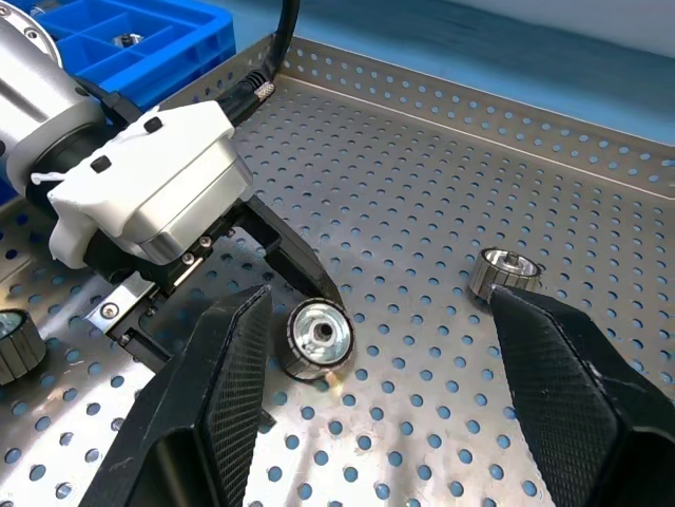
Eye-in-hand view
depth order the spot at (75,428) vs the spot at (190,89) - farther = spot at (190,89)
the spot at (594,210) observed depth (cm) = 32
the spot at (541,110) farther than the spot at (47,81) by (cm) = 20
